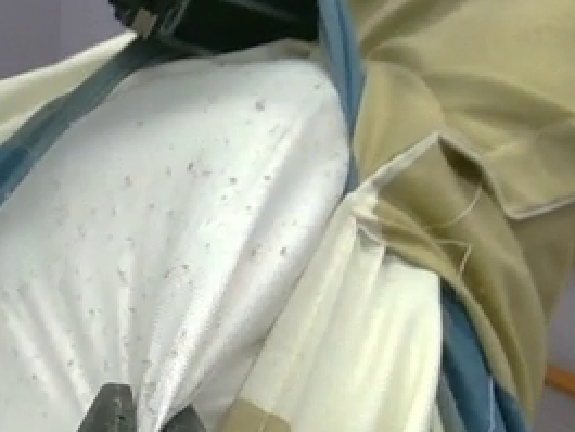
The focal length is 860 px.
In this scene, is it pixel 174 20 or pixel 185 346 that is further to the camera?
pixel 174 20

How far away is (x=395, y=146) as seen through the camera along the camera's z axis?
231 millimetres

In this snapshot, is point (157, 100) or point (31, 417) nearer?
point (31, 417)

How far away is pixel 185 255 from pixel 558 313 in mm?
562

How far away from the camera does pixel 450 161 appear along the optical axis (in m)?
0.230

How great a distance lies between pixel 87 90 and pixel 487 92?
0.133m

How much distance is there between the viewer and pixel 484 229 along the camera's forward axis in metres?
0.223

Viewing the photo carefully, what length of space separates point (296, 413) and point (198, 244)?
4.3cm

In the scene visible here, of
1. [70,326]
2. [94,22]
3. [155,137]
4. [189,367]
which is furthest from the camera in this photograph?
[94,22]

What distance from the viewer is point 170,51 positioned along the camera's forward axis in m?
0.314

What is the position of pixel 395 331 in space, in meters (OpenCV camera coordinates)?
(0.023, 0.025, 0.187)

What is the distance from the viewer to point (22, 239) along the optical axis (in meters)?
0.226

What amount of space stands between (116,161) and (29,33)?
0.729 m

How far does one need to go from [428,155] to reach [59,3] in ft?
2.584

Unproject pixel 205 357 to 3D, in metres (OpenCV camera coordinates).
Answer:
(-0.016, 0.026, 0.159)

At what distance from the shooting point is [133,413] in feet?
0.411

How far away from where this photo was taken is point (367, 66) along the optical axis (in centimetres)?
28.1

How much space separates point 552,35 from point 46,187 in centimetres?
15.2

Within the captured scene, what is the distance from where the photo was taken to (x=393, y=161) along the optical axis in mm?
221

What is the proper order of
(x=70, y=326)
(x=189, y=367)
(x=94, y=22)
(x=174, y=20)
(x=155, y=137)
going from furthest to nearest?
1. (x=94, y=22)
2. (x=174, y=20)
3. (x=155, y=137)
4. (x=70, y=326)
5. (x=189, y=367)

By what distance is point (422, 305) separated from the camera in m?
0.195

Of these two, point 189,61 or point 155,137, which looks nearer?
point 155,137

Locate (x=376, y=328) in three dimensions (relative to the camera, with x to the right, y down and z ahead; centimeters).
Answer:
(1.9, 2.5, 18.8)
